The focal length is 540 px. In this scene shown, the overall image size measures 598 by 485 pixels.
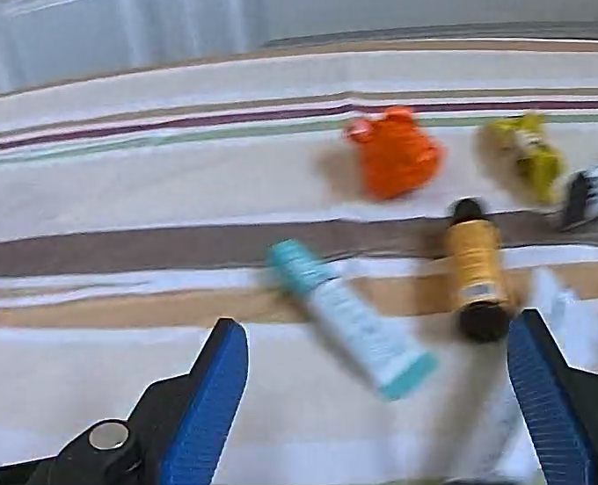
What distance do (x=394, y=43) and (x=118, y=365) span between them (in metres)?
0.353

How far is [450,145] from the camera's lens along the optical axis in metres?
0.315

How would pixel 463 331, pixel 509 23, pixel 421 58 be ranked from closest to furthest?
pixel 463 331, pixel 421 58, pixel 509 23

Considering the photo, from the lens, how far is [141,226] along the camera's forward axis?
0.949ft

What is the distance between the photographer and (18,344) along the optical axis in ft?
0.768

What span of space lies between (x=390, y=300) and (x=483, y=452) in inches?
3.61

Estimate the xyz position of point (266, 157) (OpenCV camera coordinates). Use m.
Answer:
(-0.020, -0.051, 0.327)

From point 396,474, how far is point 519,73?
327 mm

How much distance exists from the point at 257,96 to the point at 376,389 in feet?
0.850

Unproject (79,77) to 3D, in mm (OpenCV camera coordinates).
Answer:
(-214, -151, 468)

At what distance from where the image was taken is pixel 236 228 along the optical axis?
27.9 centimetres

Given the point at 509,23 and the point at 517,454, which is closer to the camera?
the point at 517,454

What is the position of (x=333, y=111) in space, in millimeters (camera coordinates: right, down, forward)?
(23, -90, 361)

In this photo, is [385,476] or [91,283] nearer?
[385,476]

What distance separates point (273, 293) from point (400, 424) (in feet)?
0.282

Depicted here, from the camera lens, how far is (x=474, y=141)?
1.037ft

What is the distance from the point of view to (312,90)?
38.9cm

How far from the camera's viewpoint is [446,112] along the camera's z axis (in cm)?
34.6

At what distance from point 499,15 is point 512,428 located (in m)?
0.726

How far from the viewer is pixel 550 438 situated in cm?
8.5

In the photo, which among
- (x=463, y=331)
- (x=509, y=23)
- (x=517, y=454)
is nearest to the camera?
(x=517, y=454)

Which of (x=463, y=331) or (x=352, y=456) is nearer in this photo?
(x=352, y=456)

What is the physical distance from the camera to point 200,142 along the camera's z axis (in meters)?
0.349
